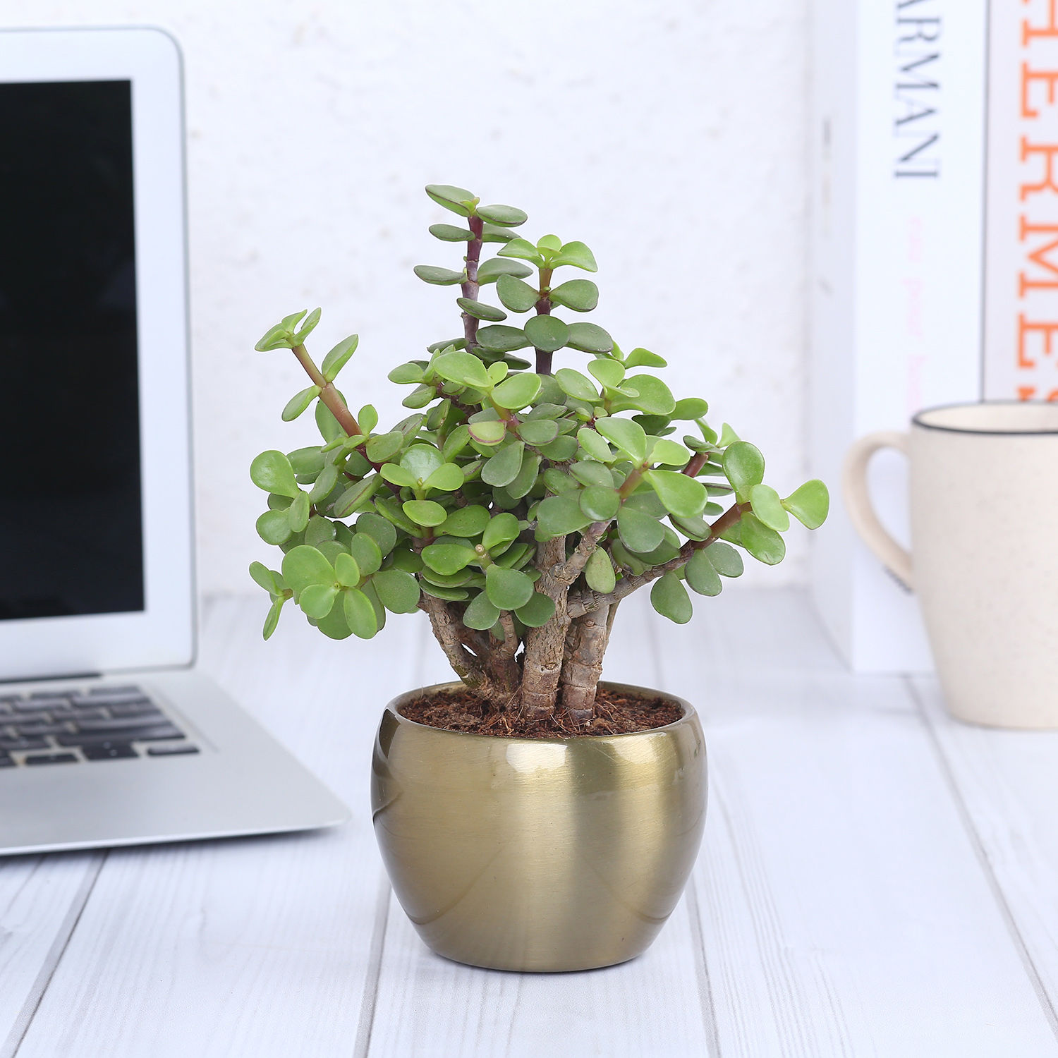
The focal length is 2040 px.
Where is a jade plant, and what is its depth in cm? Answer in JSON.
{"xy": [512, 482], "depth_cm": 57.1}
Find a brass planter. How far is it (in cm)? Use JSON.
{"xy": [539, 836], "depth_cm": 58.3}
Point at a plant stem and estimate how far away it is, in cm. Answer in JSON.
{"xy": [657, 571], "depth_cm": 58.9}
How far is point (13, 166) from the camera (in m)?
0.821
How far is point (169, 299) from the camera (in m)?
0.838
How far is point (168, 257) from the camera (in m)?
0.836
